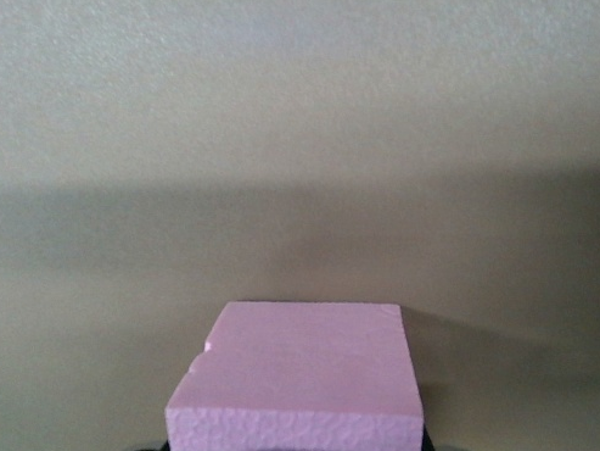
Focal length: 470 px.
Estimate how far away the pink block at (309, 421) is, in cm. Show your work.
True size ~ 6.0 cm
Edges: (167, 421), (422, 421)
Apparent size = 422 - 167 = 255 px
Distance = focal length * true size / apparent size = 470 * 6.0 / 255 = 11.1 cm
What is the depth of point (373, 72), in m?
0.138
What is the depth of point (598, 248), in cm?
14.7
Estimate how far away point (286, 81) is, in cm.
14.1
